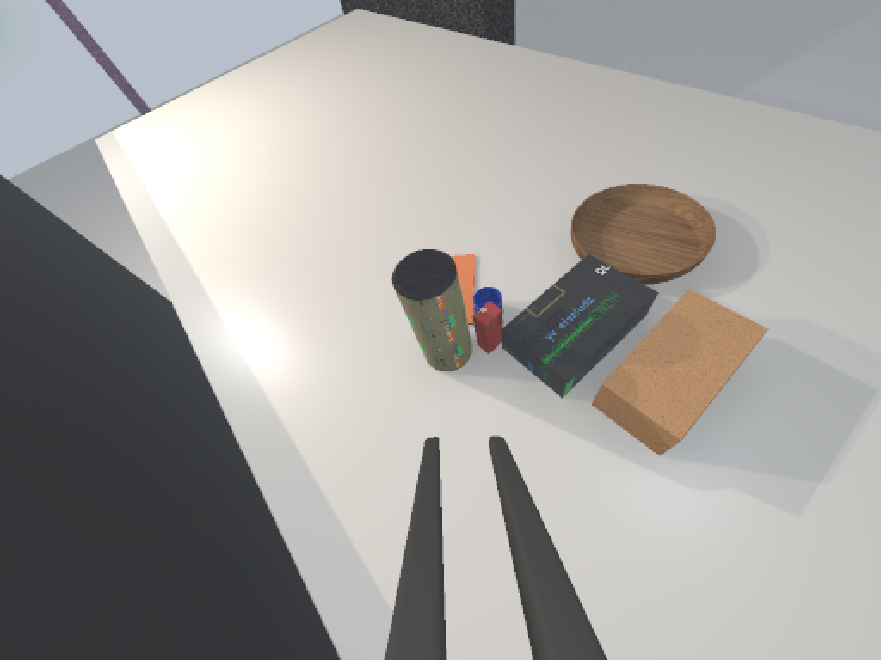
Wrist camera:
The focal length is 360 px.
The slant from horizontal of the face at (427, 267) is 0 degrees.
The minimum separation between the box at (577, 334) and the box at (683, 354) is 1.8 cm.
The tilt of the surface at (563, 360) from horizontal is 0 degrees.
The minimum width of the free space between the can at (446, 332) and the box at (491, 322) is 0.6 cm.
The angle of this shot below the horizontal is 56 degrees.
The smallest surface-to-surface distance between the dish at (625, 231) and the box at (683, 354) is 3.8 cm.
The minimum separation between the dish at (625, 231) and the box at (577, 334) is 0.7 cm.
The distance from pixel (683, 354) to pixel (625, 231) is 20.1 cm.
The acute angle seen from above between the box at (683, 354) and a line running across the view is 42 degrees.
